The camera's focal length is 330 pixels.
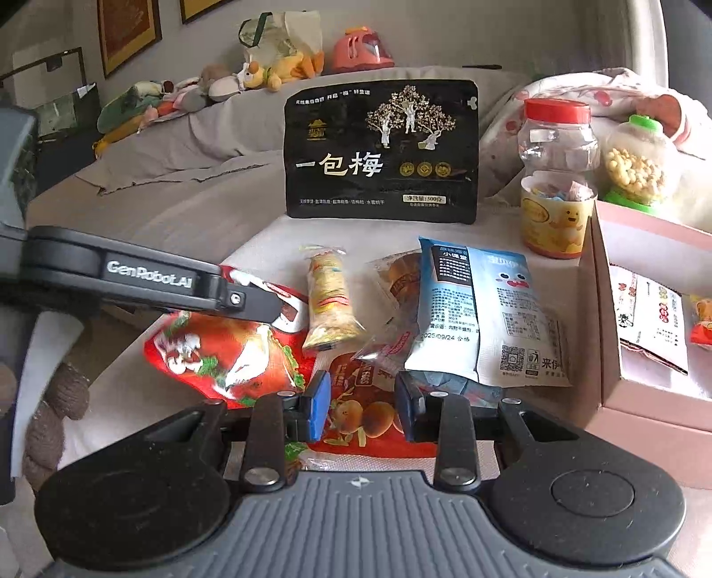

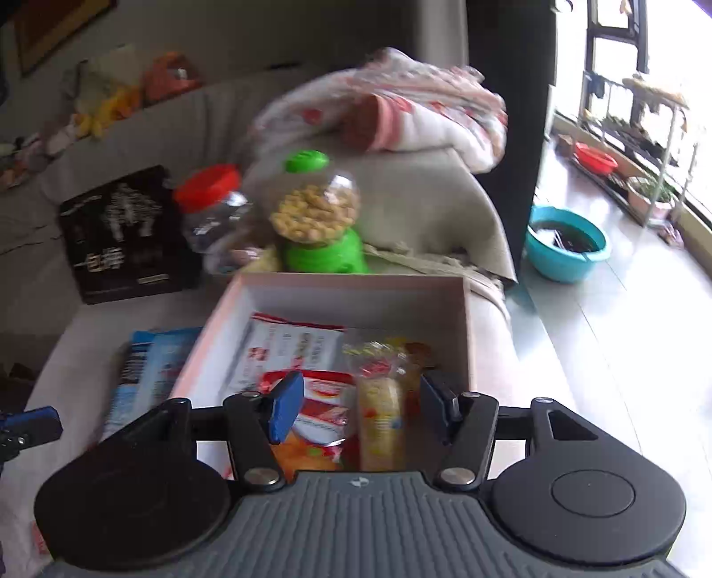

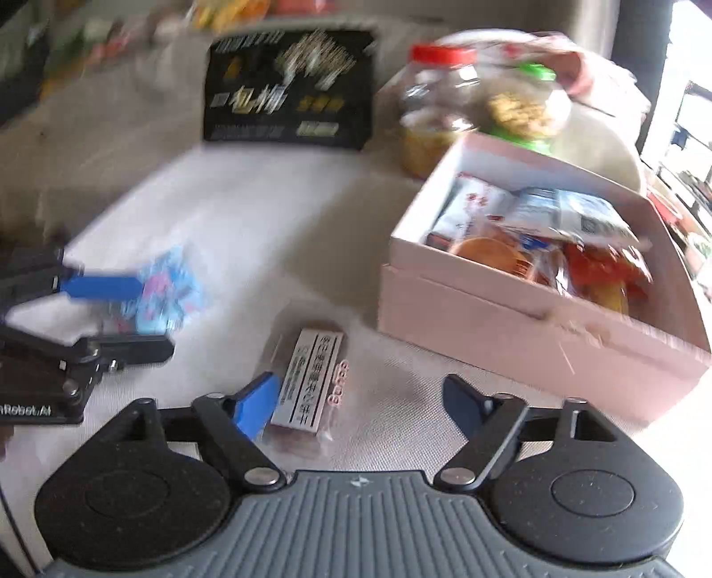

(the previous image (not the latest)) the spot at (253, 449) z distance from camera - 6.3 centimetres
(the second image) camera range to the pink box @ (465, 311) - 22.3 centimetres
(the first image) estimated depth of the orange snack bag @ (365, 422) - 16.1 centimetres
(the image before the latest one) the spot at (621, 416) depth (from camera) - 70.8 centimetres
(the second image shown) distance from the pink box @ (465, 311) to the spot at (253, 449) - 18.8 centimetres
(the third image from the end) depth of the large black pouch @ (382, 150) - 34.5 centimetres
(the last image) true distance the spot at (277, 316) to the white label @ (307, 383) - 5.2 centimetres
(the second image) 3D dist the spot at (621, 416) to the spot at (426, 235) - 89.1 centimetres
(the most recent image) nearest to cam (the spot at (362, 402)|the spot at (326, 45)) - the spot at (362, 402)
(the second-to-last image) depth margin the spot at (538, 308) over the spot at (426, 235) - 67.6 centimetres
